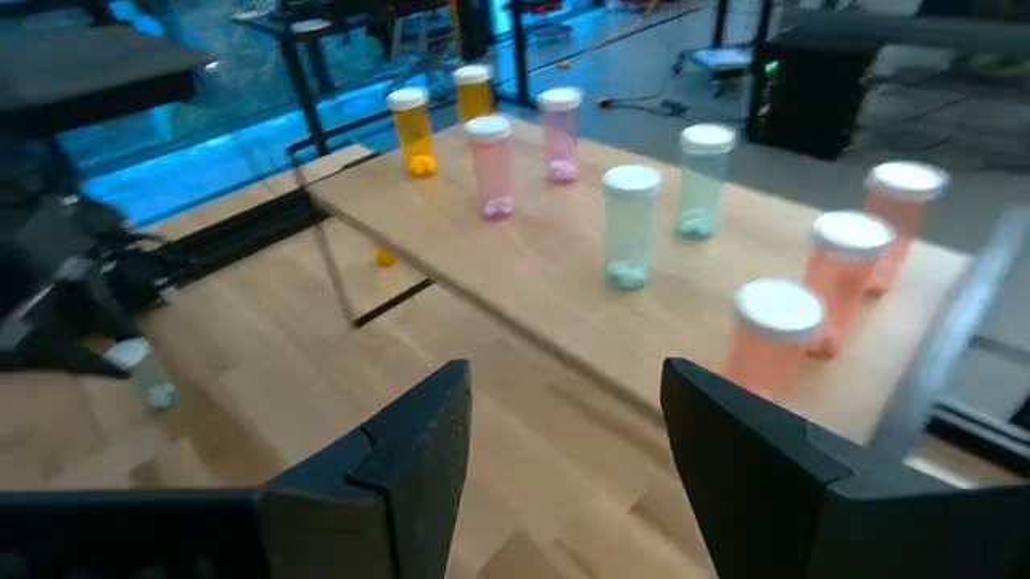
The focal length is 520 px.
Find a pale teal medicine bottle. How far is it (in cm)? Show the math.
Pixel: (705, 139)
Edge pixels: (705, 239), (709, 125)
Apparent size = √((709 − 705)² + (239 − 125)²) = 114 px
Physical size ≈ 6.6 cm
Distance from the camera = focal length × physical size / apparent size = 520 × 6.6 / 114 = 30.1 cm
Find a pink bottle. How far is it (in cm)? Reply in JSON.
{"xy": [853, 238], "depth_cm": 19.8}
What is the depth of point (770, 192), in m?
2.279
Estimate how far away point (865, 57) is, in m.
2.185
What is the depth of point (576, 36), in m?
4.431
